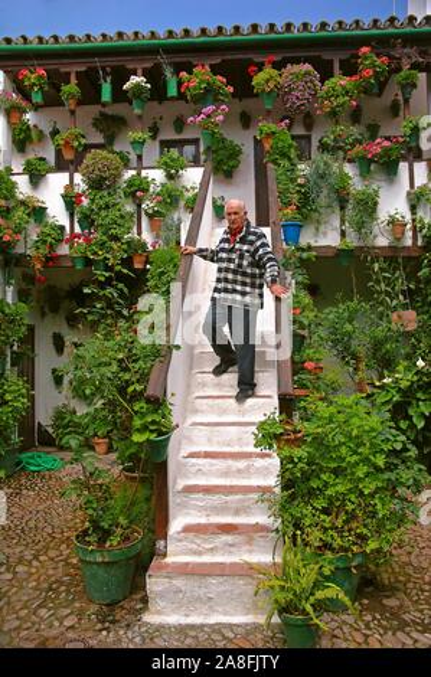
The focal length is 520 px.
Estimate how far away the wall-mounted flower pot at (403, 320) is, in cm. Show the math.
Endpoints: (391, 320), (417, 320)
Physical size ≈ 35.6 cm
Size in the image = 417 - 391 = 26 px
Distance = focal length * physical size / size in the image = 520 * 35.6 / 26 = 712.0 cm
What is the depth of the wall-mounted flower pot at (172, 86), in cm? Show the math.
Endpoints: (171, 74), (172, 98)
Physical size ≈ 38.0 cm
Size in the image = sqrt((172 - 171)^2 + (98 - 74)^2) = 24 px
Distance = focal length * physical size / size in the image = 520 * 38.0 / 24 = 823.3 cm
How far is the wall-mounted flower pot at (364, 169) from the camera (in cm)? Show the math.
Endpoints: (364, 158), (364, 178)
Physical size ≈ 30.2 cm
Size in the image = 178 - 158 = 20 px
Distance = focal length * physical size / size in the image = 520 * 30.2 / 20 = 785.2 cm
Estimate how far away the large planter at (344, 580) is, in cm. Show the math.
Endpoints: (349, 556), (337, 611)
Physical size ≈ 38.4 cm
Size in the image = sqrt((349 - 337)^2 + (611 - 556)^2) = 56 px
Distance = focal length * physical size / size in the image = 520 * 38.4 / 56 = 356.6 cm
